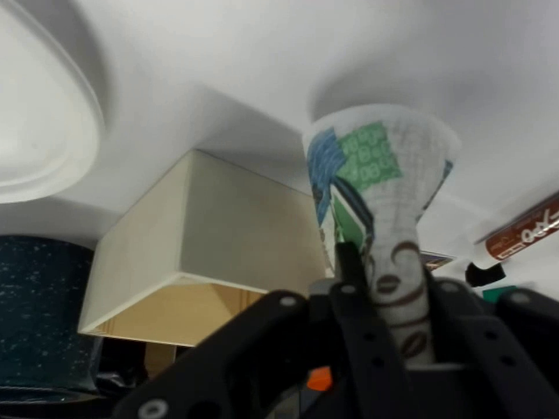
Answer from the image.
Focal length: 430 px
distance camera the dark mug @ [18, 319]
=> 265 millimeters
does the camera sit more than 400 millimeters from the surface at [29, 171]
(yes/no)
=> No
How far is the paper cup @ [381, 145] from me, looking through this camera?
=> 158 millimeters
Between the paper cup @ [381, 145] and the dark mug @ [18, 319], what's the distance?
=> 241 millimeters
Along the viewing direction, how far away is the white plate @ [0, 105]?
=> 184 millimeters
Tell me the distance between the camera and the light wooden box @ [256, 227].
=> 214 millimeters
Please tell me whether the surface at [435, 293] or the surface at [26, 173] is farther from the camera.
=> The surface at [26, 173]
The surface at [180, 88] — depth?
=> 176 millimeters
